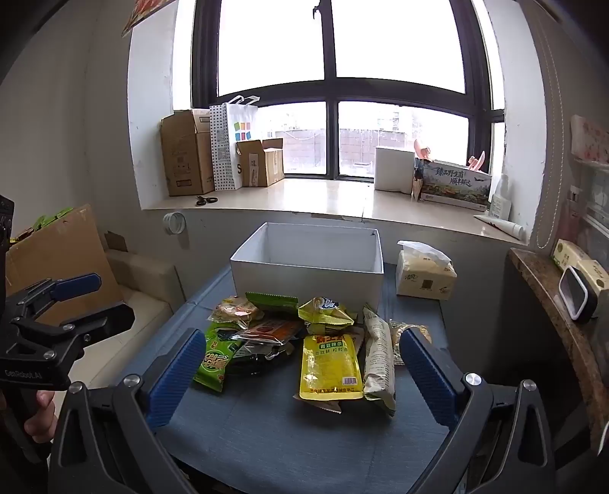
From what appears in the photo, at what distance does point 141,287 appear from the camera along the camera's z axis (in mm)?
963

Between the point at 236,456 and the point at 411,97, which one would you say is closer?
the point at 236,456

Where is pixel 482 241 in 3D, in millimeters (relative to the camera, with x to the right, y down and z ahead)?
(517, -62, 513)

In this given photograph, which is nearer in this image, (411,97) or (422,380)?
(422,380)

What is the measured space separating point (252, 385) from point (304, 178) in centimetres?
104.0

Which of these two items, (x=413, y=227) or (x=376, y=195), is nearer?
(x=413, y=227)

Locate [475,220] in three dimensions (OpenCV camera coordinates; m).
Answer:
(0.593, -0.143, 0.620)

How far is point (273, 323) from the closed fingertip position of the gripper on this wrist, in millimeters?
262

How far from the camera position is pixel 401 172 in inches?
32.70

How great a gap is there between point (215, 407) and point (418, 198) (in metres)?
0.88

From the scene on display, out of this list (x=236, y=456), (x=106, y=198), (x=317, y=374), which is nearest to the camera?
(x=236, y=456)

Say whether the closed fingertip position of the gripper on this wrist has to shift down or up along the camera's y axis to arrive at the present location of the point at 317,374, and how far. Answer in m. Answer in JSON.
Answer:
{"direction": "down", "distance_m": 0.126}

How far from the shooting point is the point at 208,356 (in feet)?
1.14

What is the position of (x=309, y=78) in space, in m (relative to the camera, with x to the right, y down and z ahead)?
(0.047, -0.923, 0.904)

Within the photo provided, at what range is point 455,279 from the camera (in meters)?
0.45

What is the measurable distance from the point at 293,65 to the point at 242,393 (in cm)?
134.3

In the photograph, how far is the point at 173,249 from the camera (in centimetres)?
89.5

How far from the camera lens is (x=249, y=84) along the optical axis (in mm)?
995

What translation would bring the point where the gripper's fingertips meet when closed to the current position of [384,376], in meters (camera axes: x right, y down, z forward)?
(0.111, 0.115, 0.143)

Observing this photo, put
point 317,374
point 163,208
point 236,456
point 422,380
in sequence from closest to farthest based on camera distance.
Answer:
point 422,380 < point 236,456 < point 317,374 < point 163,208

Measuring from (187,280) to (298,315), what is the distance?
757 mm

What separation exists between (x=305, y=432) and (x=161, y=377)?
27.5 centimetres

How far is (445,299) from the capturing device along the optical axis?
0.48m

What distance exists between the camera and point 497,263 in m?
0.52

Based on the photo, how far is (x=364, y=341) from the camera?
0.39 m

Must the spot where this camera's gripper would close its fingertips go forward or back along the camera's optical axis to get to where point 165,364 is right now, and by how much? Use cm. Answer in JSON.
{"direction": "back", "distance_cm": 5.2}

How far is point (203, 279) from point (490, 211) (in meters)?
1.17
